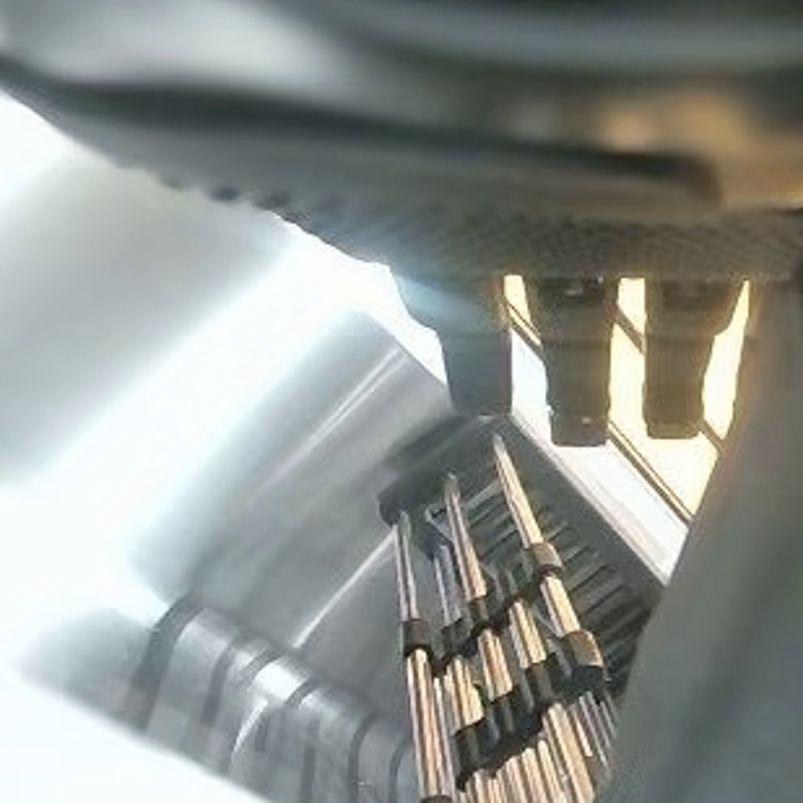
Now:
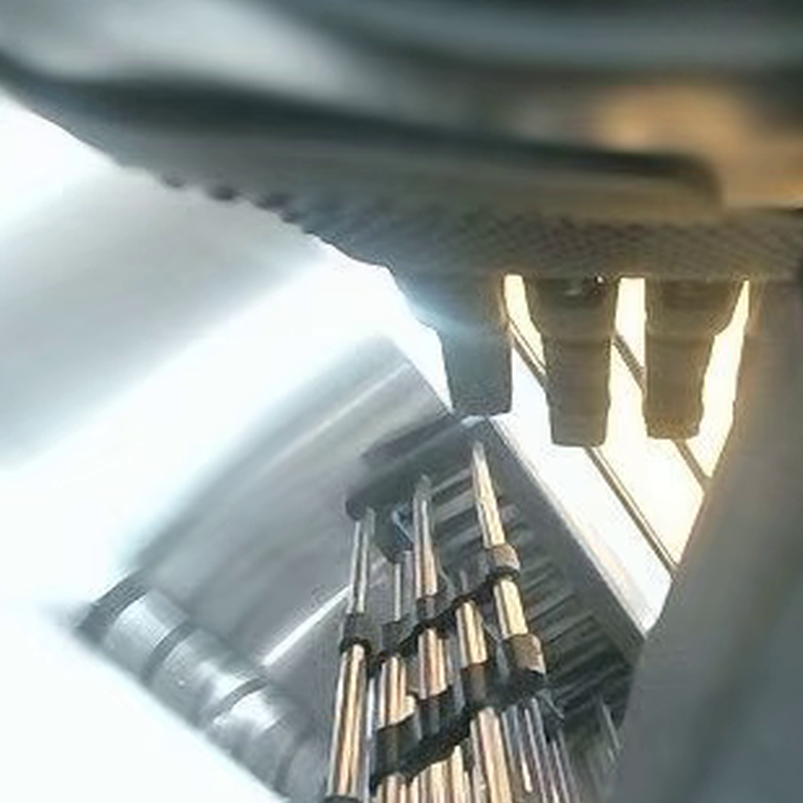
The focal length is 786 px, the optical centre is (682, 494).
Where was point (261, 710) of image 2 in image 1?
[323, 707]
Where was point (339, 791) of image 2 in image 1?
[431, 791]
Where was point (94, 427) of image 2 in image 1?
[126, 463]
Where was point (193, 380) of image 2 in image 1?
[213, 408]
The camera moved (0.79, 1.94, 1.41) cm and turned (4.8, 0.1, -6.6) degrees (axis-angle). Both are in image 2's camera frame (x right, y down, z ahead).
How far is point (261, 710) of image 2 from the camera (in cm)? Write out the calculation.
Match in image 1: (323, 707)
Lens distortion: small
Corrected for the turn = (323, 707) rotated by (-4.8, -0.1, 6.6) degrees = (286, 735)
Parallax in x = 286 - 261 = 25 px
Pixels from centre = 286 - 682 = -396 px
Depth = (focal length × move right - pixels from centre × move ahead) / parallax = (786 × 0.79 - (-396) × 1.41) / 25 = (620.94 - (-558.36)) / 25 = 1179.3 / 25 = 47.2 cm
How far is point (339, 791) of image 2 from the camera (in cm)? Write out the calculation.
Match in image 1: (431, 791)
Lens distortion: small
Corrected for the turn = (431, 791) rotated by (-4.8, -0.1, 6.6) degrees = (383, 836)
Parallax in y = 836 - 791 = 45 px
Pixels from centre = 836 - 494 = 342 px
Depth = (focal length × move down - pixels from centre × move ahead) / parallax = (786 × 1.94 - 342 × 1.41) / 45 = (1524.84 - 482.22) / 45 = 1042.62 / 45 = 23.2 cm
